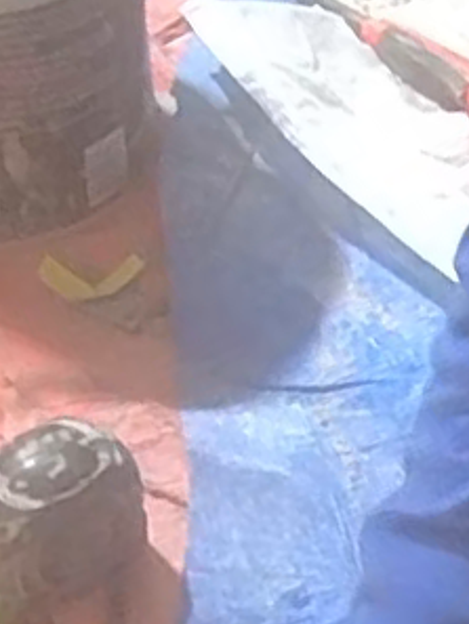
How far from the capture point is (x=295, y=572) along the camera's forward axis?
1.529ft

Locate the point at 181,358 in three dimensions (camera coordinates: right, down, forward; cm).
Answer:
(-2.4, 2.1, 54.8)

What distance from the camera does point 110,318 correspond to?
571 millimetres

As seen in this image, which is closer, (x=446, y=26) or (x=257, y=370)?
(x=257, y=370)

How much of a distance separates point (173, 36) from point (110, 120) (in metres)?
0.17

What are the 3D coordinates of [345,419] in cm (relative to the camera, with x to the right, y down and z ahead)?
(4.9, 4.7, 53.2)

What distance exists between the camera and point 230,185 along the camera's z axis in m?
0.63

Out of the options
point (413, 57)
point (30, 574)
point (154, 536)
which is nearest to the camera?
point (30, 574)

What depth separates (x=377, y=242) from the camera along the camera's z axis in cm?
59.5

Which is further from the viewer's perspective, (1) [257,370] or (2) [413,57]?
(2) [413,57]

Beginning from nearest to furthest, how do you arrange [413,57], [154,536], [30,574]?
[30,574] < [154,536] < [413,57]

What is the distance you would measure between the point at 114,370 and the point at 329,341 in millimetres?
99

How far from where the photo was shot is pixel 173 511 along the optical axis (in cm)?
49.3

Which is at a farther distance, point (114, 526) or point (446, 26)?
point (446, 26)

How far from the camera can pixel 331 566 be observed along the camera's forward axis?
0.47 meters

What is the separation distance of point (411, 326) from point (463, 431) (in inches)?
9.40

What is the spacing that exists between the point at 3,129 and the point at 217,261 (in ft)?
0.40

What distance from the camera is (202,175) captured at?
629mm

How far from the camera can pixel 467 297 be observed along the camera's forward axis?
0.33 meters

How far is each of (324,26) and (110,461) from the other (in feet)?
1.19

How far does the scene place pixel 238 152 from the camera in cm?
64.2

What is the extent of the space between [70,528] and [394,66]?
375mm

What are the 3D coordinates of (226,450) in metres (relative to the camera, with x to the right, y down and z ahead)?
(-0.003, 0.057, 0.495)
